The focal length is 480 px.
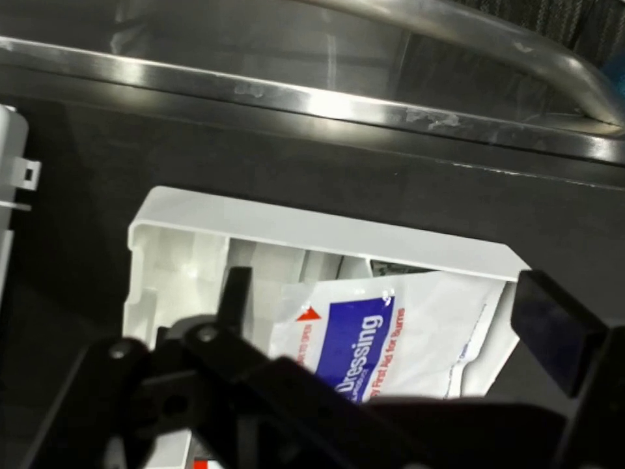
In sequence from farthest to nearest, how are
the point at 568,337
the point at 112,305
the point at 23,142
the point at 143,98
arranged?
the point at 112,305
the point at 143,98
the point at 23,142
the point at 568,337

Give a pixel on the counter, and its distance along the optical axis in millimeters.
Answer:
(206, 153), 231 millimeters

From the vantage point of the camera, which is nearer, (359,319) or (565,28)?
(359,319)

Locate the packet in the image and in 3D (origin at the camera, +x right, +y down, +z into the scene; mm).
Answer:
[359, 345], at (22, 53, 227)

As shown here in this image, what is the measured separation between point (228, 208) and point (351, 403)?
15.8cm

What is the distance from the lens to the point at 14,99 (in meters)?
0.206

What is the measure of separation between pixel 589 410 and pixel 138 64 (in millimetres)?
243

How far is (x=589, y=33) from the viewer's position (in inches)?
43.79

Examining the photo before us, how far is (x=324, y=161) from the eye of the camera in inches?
9.45

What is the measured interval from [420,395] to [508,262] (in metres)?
0.087

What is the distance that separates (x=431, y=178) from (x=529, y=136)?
3.42 inches

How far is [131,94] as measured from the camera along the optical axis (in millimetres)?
234

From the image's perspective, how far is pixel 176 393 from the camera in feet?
0.358

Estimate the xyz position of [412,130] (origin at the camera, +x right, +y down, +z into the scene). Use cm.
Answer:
(5.8, -6.1, 28.0)

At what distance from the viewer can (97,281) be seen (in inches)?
10.24

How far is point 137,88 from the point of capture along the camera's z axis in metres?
0.246

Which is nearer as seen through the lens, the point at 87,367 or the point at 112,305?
the point at 87,367

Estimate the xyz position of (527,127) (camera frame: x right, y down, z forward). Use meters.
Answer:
(0.129, -0.064, 0.291)

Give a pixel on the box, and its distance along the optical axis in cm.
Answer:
(323, 225), 24.0 cm

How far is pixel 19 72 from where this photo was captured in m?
0.228
